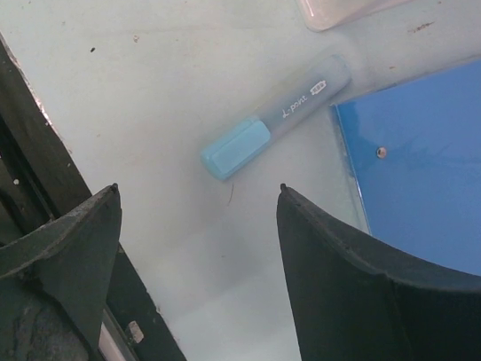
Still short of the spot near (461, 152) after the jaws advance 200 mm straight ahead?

no

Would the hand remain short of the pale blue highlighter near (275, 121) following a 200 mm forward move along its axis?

no

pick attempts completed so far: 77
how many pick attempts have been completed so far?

77 pick attempts

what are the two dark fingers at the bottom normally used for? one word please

gripping

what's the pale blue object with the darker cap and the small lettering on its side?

it looks like a capped highlighter or marker.

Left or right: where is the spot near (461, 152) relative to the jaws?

To center on the spot near (461, 152), the arm must translate right.

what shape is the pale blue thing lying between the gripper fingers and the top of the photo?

it's a long, narrow stick shape with rounded ends.

